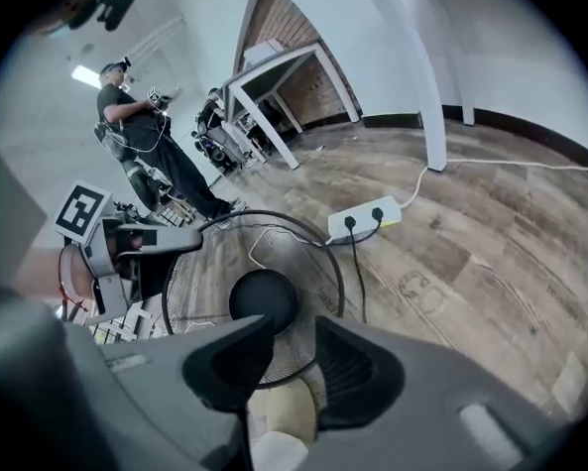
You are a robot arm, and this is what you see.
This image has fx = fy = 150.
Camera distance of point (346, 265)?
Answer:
Approx. 0.40m
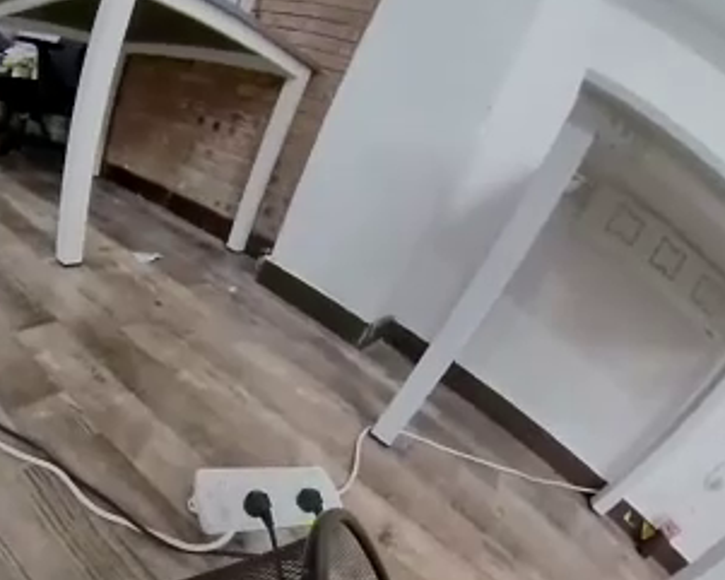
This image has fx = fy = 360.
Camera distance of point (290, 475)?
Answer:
Approx. 0.49m
